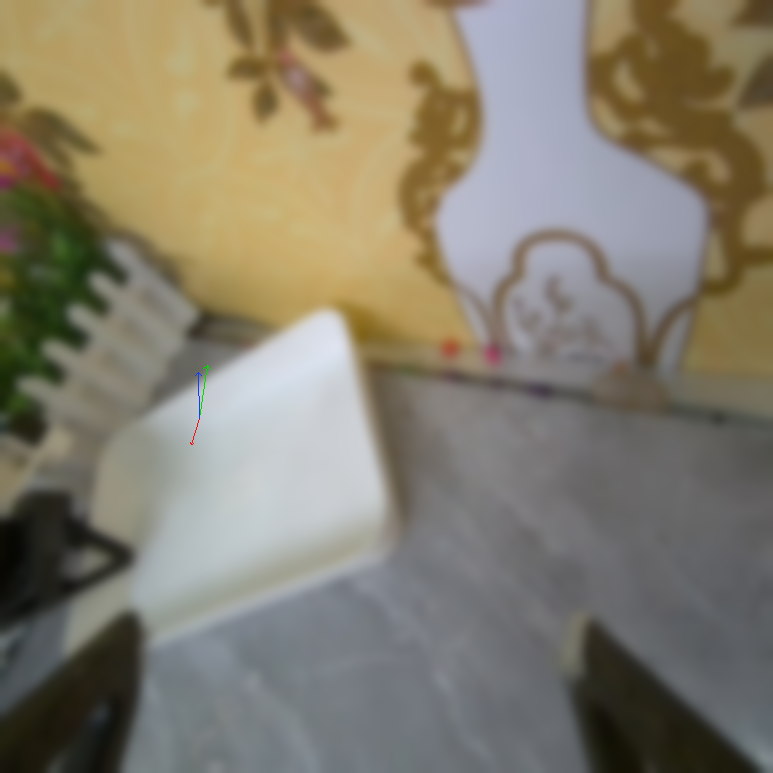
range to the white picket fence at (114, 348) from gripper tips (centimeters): 42.9
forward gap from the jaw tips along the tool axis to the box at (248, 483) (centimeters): 22.5
